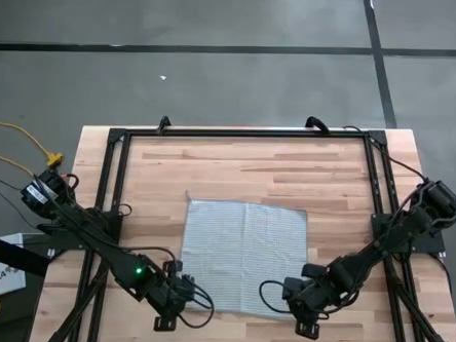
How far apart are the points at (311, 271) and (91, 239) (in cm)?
54.0
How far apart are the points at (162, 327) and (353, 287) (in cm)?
45.9
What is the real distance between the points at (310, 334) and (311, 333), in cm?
0.4
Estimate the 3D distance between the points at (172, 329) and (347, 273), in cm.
43.4
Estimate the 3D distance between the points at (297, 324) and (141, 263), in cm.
39.0
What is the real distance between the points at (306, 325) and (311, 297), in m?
0.13
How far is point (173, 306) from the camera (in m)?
0.72
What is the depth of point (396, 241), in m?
0.65
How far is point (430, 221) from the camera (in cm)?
63.2
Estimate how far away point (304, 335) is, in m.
0.76
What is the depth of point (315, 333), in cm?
76.5
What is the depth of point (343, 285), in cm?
67.8
